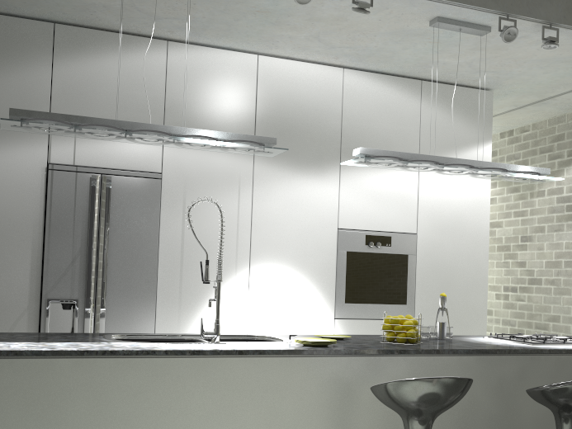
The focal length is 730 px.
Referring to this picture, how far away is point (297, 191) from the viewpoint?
5.58m

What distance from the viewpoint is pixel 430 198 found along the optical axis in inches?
235

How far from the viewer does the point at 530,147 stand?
24.4ft

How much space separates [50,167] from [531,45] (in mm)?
3390

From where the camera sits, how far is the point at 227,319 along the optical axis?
5330 millimetres

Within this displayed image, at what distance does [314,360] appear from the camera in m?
3.51

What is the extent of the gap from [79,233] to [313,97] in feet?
6.62

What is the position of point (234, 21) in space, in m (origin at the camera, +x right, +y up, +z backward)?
(-0.34, 1.27, -4.93)

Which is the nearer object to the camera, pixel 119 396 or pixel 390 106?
pixel 119 396

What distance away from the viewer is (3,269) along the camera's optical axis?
4.86m

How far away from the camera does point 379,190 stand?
19.1 feet

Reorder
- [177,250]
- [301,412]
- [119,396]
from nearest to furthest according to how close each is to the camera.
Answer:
1. [119,396]
2. [301,412]
3. [177,250]

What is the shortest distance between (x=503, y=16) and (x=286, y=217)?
2082 millimetres

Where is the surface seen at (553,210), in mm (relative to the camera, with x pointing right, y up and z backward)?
(2601, 37, -7022)

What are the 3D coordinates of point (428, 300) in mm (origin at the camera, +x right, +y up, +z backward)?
(1165, -703, -5900)

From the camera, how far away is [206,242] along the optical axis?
532cm

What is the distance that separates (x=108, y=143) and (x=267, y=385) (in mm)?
2433

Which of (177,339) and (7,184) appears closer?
(177,339)

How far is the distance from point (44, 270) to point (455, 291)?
3.20 meters

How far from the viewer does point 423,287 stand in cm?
589

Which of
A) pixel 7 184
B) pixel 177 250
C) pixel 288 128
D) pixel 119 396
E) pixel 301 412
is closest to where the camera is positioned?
pixel 119 396

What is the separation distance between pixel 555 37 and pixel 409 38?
966 millimetres

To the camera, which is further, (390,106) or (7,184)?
(390,106)
